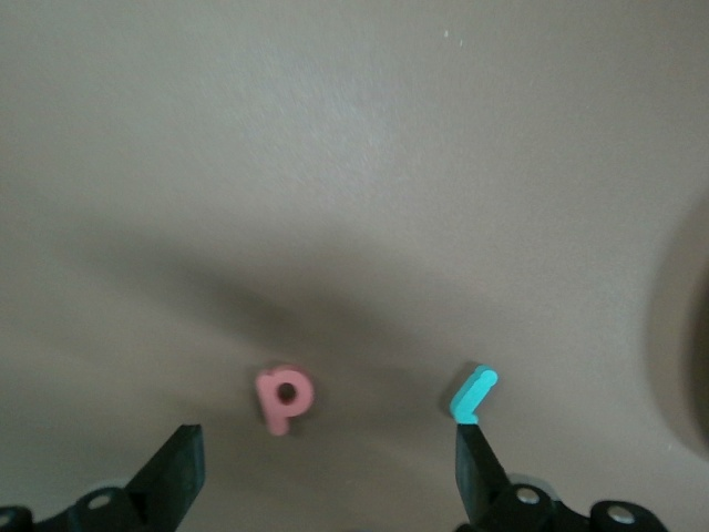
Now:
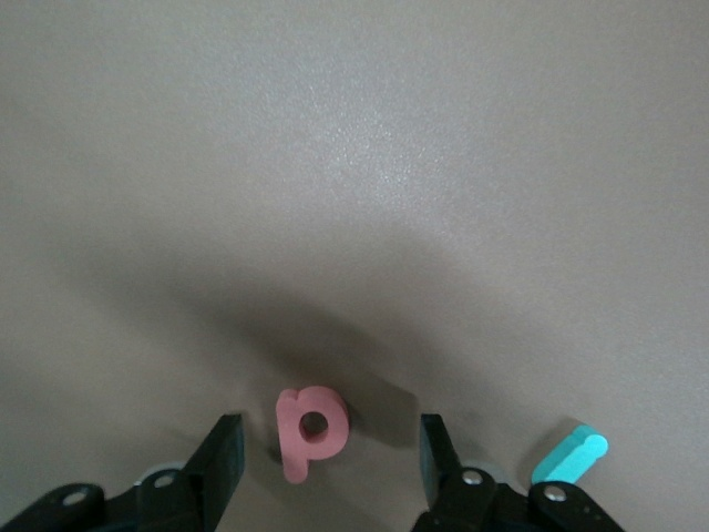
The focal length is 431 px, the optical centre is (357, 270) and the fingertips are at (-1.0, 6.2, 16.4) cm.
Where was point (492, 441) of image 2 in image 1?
[418, 385]
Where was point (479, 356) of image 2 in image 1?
[402, 323]
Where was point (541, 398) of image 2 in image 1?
[449, 349]
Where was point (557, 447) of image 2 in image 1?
[464, 383]
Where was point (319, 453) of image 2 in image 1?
[293, 411]
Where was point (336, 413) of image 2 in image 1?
[303, 383]
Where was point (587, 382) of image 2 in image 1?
[482, 332]
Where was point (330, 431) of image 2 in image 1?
[299, 395]
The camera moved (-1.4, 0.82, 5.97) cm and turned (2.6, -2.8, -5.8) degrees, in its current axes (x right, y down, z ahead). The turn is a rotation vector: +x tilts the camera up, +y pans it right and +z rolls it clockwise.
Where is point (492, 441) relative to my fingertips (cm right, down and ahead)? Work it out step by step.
Match in image 1: (418, 385)
Lens distortion: small
Corrected for the turn = (418, 385) rotated by (-2.6, 2.8, 5.8) degrees = (427, 414)
Shift in x = 427 - 492 = -65 px
Pixels from centre = 427 - 357 = 70 px
Depth = (focal length × move right - pixels from centre × move ahead) / shift = (431 × (-1.4) - 70 × 5.97) / (-65) = (-603.4 - 417.9) / (-65) = -1021.3 / (-65) = 15.7 cm
Right of the camera = (x - centre x) × depth / focal length = (492 - 357) × 15.7 / 431 = 4.9 cm
Down from the camera = (y - centre y) × depth / focal length = (441 - 270) × 15.7 / 431 = 6.2 cm
Offset = (right, down, depth) - fingertips = (4.9, 6.2, 15.7) - (-1.0, 6.2, 16.4) = (5.9, 0.0, -0.7) cm
Would the fingertips close on that exact spot? no
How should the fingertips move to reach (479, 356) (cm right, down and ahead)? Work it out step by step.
Match in image 1: (402, 323)
Lens distortion: small
Corrected for the turn = (402, 323) rotated by (-2.6, 2.8, 5.8) degrees = (417, 349)
Shift in x = 417 - 479 = -62 px
Pixels from centre = 417 - 357 = 60 px
Depth = (focal length × move right - pixels from centre × move ahead) / shift = (431 × (-1.4) - 60 × 5.97) / (-62) = (-603.4 - 358.2) / (-62) = -961.6 / (-62) = 15.5 cm
Right of the camera = (x - centre x) × depth / focal length = (479 - 357) × 15.5 / 431 = 4.4 cm
Down from the camera = (y - centre y) × depth / focal length = (356 - 270) × 15.5 / 431 = 3.1 cm
Offset = (right, down, depth) - fingertips = (4.4, 3.1, 15.5) - (-1.0, 6.2, 16.4) = (5.4, -3.1, -0.9) cm
Would the fingertips close on that exact spot? no
